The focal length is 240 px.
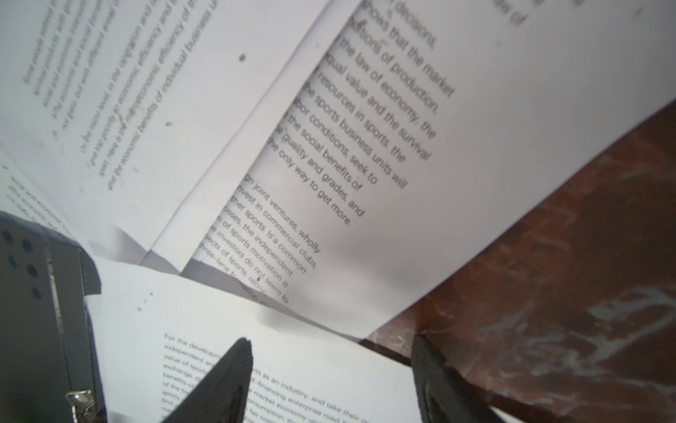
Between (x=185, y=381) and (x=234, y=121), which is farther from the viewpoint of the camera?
(x=185, y=381)

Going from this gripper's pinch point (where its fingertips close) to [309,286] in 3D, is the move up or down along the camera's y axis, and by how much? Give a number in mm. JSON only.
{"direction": "up", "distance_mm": 22}

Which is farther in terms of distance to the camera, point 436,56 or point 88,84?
point 88,84

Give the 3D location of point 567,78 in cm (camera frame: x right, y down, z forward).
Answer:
(6.5, -3.4, 6.4)

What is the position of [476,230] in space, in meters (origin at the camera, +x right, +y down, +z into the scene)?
(0.049, 0.005, 0.079)

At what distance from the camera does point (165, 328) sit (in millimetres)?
123

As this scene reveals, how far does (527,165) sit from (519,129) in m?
0.011

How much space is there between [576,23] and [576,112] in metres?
0.021

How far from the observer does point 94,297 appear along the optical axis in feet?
0.429

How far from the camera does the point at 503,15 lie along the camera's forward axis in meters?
0.064

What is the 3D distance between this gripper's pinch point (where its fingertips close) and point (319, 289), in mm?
22

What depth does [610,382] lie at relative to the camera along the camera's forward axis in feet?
0.270

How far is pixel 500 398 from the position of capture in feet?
0.305

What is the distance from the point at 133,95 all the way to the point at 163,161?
0.085 feet

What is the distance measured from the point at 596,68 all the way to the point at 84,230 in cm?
20.8

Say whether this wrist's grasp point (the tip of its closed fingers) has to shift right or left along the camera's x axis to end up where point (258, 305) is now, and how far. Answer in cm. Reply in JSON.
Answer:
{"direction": "left", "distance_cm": 3.1}

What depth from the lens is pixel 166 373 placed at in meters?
0.131

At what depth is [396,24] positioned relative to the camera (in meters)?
0.070

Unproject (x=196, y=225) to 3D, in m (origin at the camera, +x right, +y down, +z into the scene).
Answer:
(-0.057, 0.005, 0.103)

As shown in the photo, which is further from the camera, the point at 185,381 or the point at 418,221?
the point at 185,381

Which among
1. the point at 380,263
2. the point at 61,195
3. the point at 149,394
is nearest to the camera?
the point at 380,263

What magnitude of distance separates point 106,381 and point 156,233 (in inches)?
4.48

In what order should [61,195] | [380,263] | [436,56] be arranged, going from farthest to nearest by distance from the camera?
1. [61,195]
2. [380,263]
3. [436,56]

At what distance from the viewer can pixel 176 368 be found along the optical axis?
0.421ft

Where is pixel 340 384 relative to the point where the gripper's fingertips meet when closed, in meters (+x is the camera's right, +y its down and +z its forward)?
(0.006, 0.022, 0.014)

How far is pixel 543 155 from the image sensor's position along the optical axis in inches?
2.76

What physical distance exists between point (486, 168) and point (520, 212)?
0.057ft
